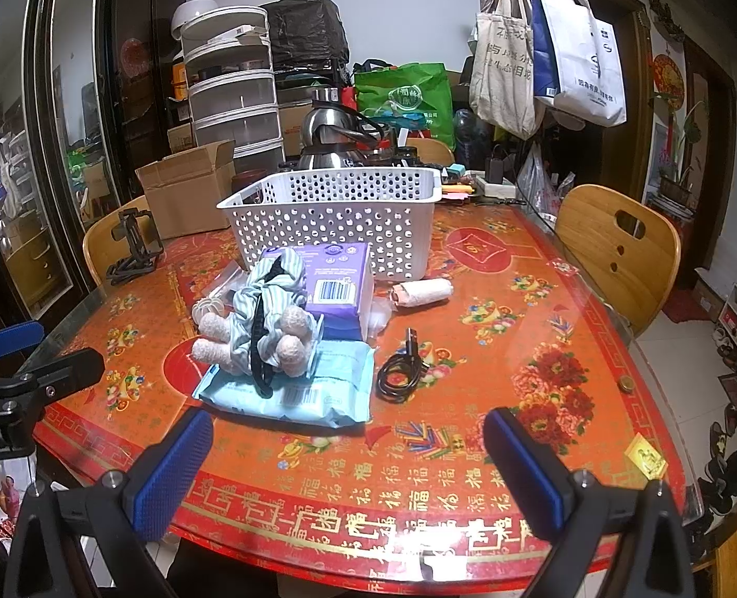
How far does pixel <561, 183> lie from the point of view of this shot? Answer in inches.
The camera is 32.3 in from pixel <561, 183>.
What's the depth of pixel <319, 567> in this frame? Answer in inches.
I'd say 6.0 in.
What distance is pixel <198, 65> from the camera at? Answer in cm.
The camera is 58.5 cm from pixel <198, 65>.
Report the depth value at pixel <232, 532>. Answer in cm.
17.0 cm, roughly.
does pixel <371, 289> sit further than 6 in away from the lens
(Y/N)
Y
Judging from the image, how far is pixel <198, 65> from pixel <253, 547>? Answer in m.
My estimate is 0.974 m.
